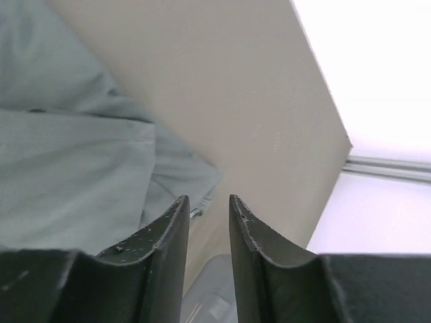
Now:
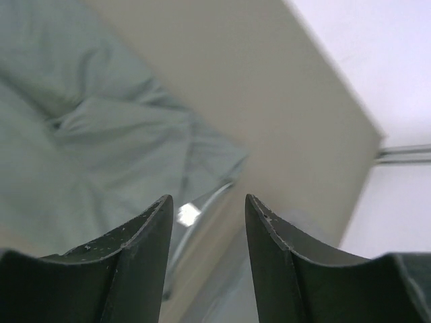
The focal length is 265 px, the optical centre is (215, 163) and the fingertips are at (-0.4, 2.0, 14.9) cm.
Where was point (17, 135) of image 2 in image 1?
out of view
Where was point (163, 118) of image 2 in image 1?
[118, 132]
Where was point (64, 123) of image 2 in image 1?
out of view
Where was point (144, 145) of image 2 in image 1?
[88, 174]
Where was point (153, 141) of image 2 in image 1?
[102, 167]
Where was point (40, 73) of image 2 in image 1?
out of view
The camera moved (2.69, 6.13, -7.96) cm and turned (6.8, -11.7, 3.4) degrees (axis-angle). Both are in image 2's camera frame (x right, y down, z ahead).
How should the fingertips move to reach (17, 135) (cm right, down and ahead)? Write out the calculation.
Match in image 1: out of view, so can't triangulate
Depth by eye ≈ 25.3 cm
Right of the camera ≈ -19.2 cm
Down from the camera ≈ -2.7 cm
From the fingertips = (right, down, depth) - fingertips = (-19.2, -2.7, 25.3) - (-0.4, 2.0, 14.9) = (-18.8, -4.7, 10.4) cm
Would the fingertips close on that exact spot? no
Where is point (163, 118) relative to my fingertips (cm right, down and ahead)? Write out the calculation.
Match in image 1: (118, 132)
Lens distortion: small
Corrected for the turn = (118, 132) rotated by (-6.8, 11.7, -3.4) degrees = (176, 168)
Disparity in y = 168 - 118 = 50 px
Pixels from centre = 168 - 163 = 5 px
Depth = (focal length * move down - pixels from centre * move ahead) / disparity = (265 * 6.13 - 5 * (-7.96)) / 50 = (1624.45 - (-39.8)) / 50 = 1664.25 / 50 = 33.3 cm
Right of the camera = (x - centre x) * depth / focal length = (163 - 215) * 33.3 / 265 = -6.5 cm
Down from the camera = (y - centre y) * depth / focal length = (118 - 163) * 33.3 / 265 = -5.7 cm
From the fingertips = (right, down, depth) - fingertips = (-6.5, -5.7, 33.3) - (-0.4, 2.0, 14.9) = (-6.1, -7.7, 18.4) cm
Would the fingertips close on that exact spot? no
